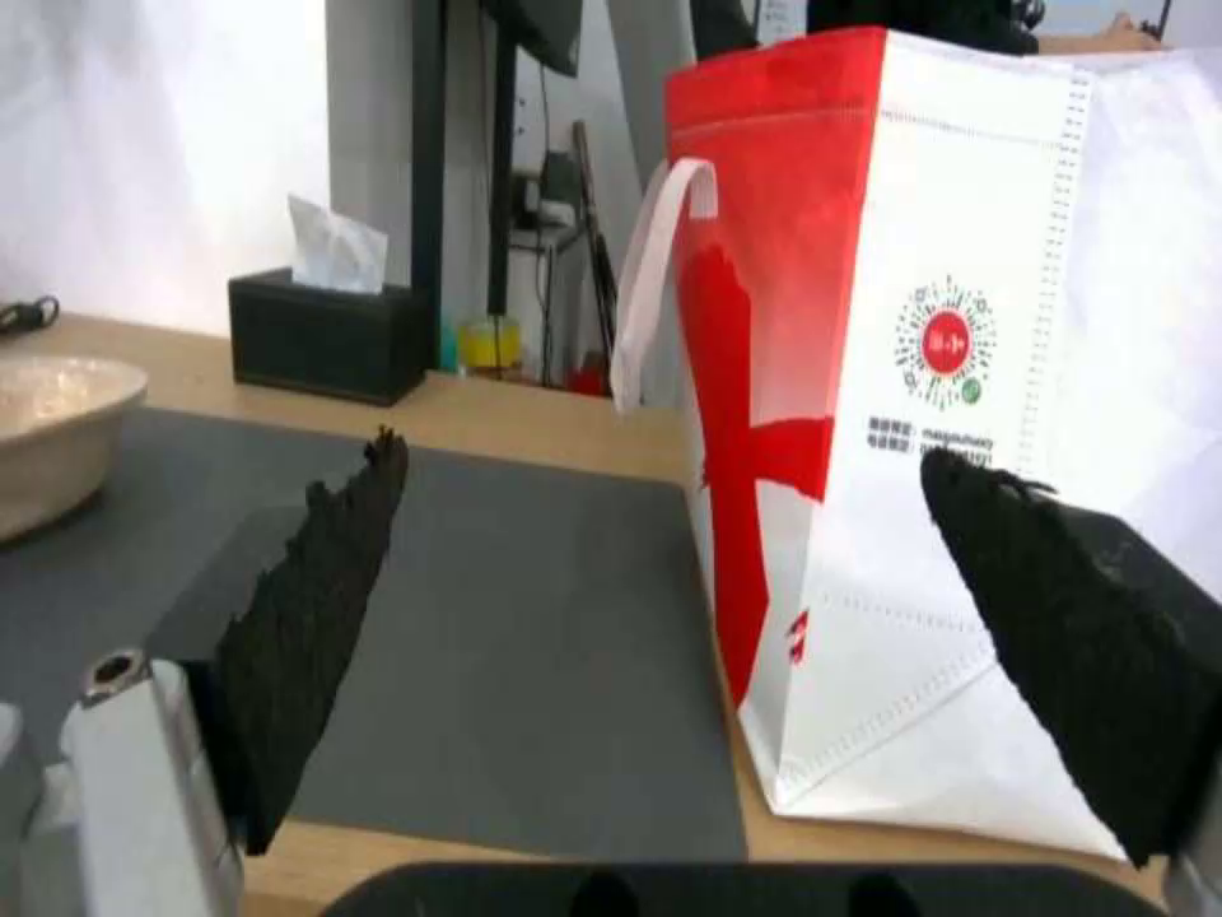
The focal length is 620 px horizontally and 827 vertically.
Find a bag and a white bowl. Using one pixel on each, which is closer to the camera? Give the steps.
Bag: pixel (876, 182), depth ≈ 27.2 cm
White bowl: pixel (40, 386), depth ≈ 50.5 cm
Compare the depths: 27.2 < 50.5
Closer to the camera: bag
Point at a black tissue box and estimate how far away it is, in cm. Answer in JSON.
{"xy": [325, 341], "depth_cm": 72.3}
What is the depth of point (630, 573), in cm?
50.4
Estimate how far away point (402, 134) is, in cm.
100.8
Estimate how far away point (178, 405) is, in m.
0.669
